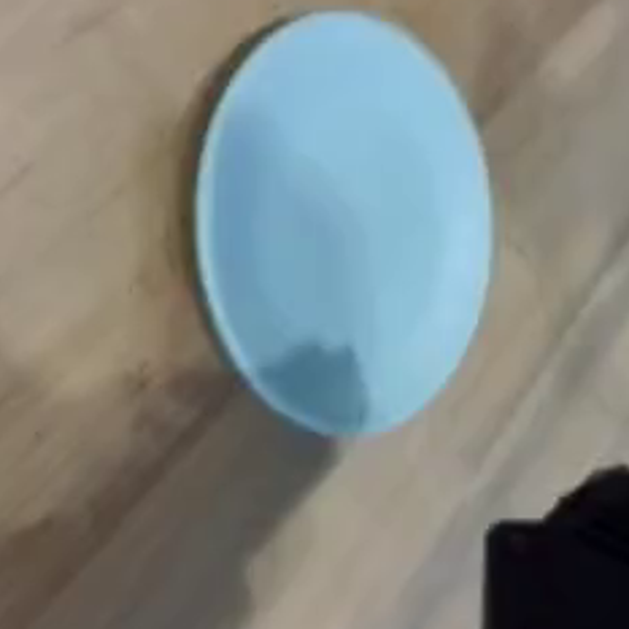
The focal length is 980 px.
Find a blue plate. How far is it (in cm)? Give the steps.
Pixel: (344, 182)
Edges: (333, 13), (354, 434)
Span in the image = √((354 − 333)² + (434 − 13)²) = 422 px
True span ≈ 11.4 cm
Depth = focal length × true span ÷ span in the image = 980 × 11.4 ÷ 422 = 26.5 cm
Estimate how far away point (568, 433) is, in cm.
38.5
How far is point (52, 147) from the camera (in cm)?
21.3
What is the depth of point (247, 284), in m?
0.249
